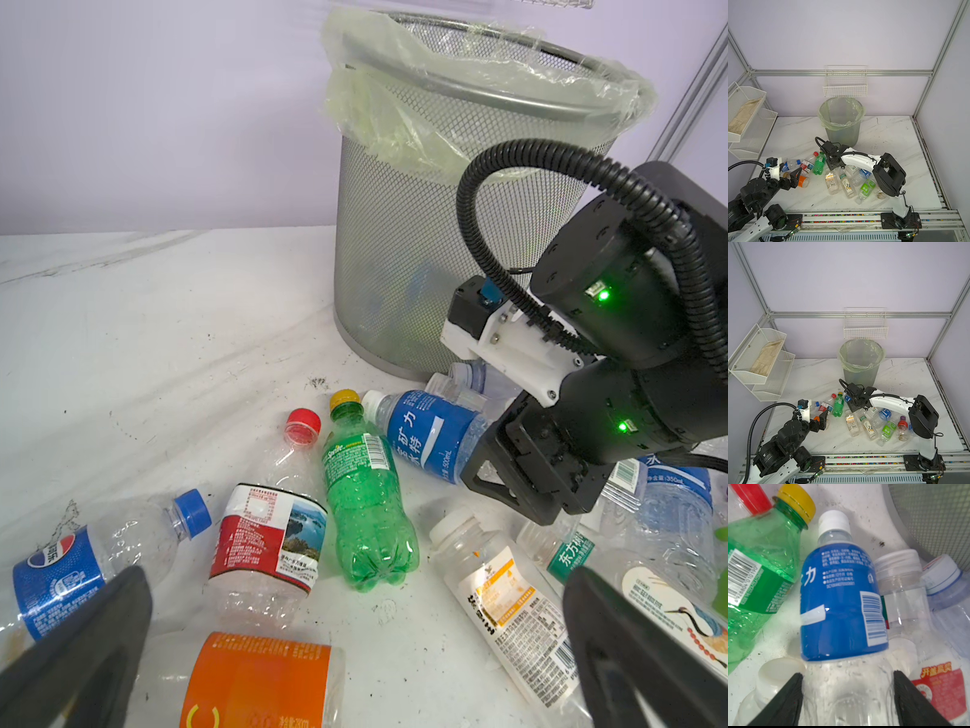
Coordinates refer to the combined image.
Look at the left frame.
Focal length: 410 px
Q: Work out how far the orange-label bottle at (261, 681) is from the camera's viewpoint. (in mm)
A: 234
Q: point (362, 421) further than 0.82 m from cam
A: No.
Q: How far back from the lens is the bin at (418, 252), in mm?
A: 366
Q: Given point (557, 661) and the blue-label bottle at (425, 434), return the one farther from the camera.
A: blue-label bottle at (425, 434)
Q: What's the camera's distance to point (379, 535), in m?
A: 0.301
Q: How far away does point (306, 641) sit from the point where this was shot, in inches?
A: 11.8
